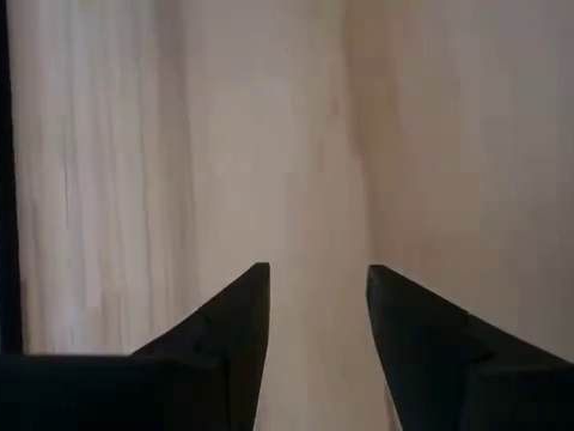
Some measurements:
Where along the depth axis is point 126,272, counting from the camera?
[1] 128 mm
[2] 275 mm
[2]
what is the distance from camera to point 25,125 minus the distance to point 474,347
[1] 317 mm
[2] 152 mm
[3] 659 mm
[1]
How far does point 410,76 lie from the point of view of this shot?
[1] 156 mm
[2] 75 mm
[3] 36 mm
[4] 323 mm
[1]
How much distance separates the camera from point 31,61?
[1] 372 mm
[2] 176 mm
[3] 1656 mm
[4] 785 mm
[1]
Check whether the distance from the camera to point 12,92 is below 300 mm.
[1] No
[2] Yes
[1]
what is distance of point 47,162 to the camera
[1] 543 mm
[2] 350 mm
[2]
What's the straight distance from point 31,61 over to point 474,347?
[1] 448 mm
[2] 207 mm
[1]
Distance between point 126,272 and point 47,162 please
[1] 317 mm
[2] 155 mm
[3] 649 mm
[2]
